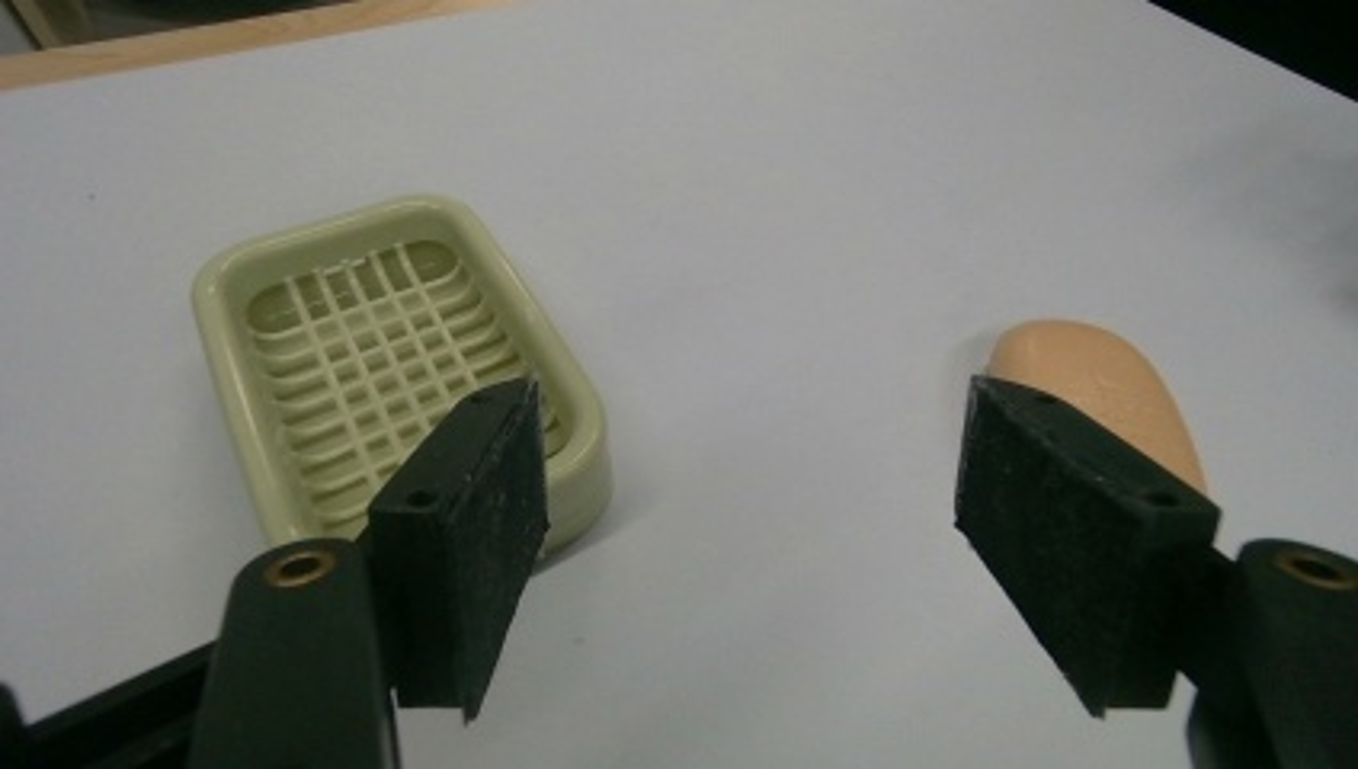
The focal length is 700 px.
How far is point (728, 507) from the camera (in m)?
0.204
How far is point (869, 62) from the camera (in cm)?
37.6
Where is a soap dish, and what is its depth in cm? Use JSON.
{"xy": [392, 376], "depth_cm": 20.2}
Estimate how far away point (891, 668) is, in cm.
18.0
